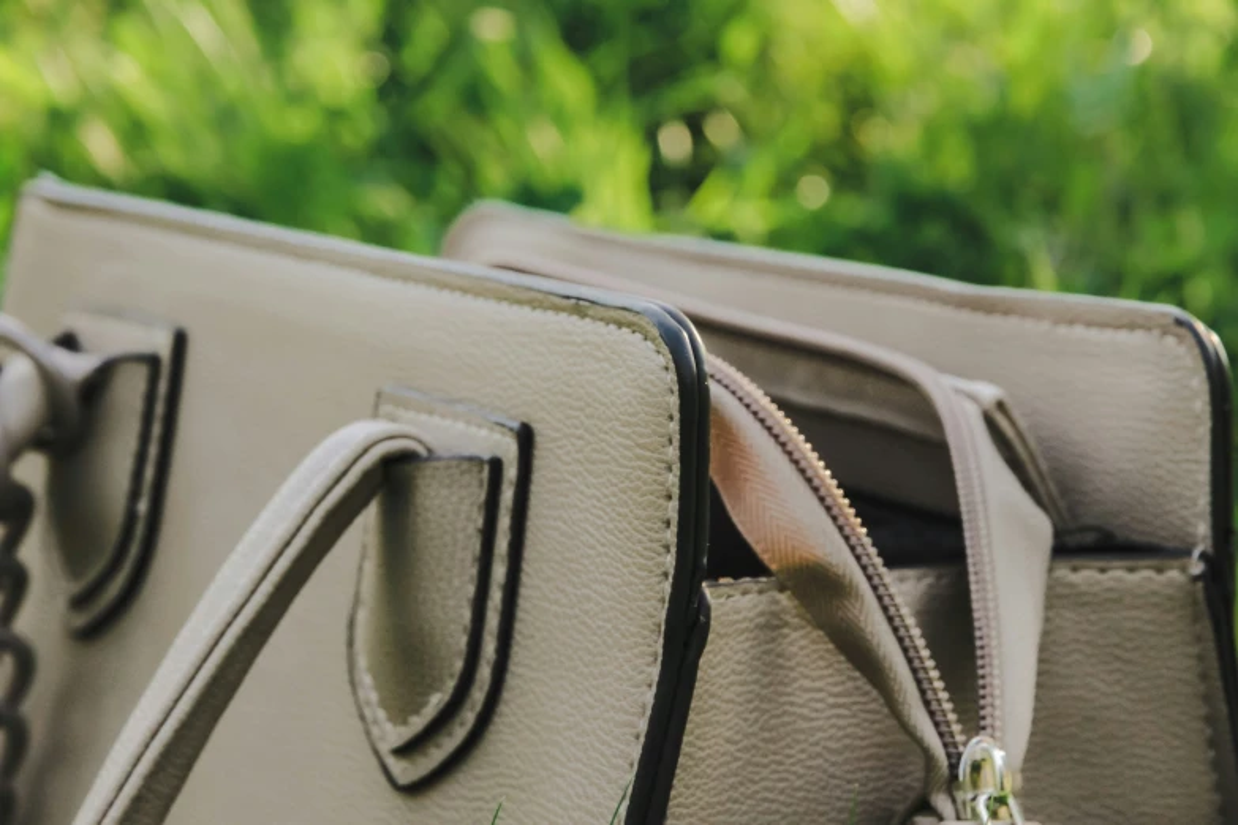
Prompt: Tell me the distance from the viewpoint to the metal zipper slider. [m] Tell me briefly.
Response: I'd say 0.412 metres.

